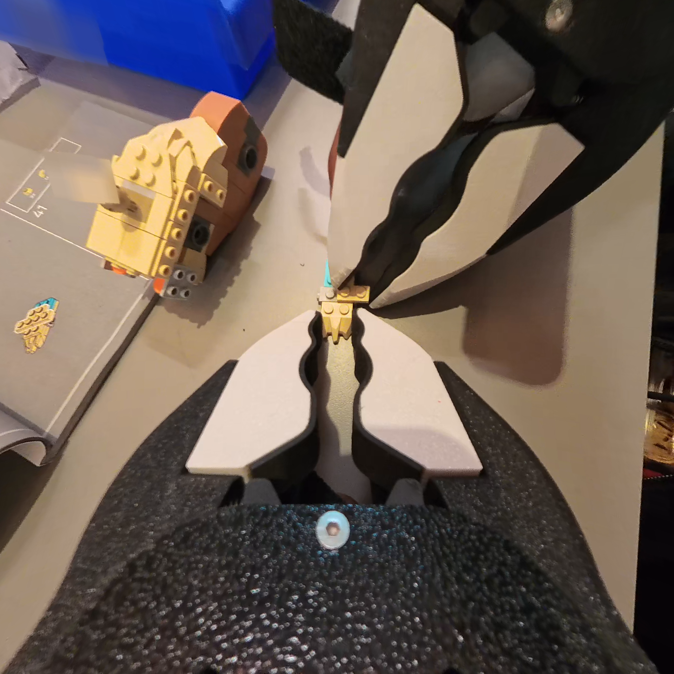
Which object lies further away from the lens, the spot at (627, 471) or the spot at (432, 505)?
spot at (627, 471)
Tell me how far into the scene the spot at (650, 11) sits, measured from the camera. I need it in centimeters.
7.0
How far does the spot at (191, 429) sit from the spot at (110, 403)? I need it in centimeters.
11.1
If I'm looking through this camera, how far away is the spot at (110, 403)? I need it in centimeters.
14.7
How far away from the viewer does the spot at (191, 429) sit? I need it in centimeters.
7.1
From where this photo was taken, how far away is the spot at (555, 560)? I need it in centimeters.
4.9
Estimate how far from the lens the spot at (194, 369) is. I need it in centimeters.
14.9
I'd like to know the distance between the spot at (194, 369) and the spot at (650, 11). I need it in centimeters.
19.8
